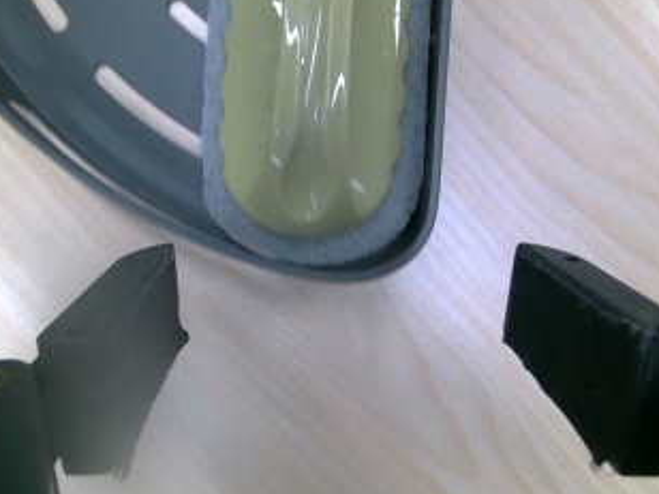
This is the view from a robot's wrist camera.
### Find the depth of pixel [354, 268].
~173mm

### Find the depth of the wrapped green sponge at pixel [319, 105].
~142mm

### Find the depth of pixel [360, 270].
~173mm

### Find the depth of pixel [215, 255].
~191mm

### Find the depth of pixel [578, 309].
~80mm

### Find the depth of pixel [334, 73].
~140mm

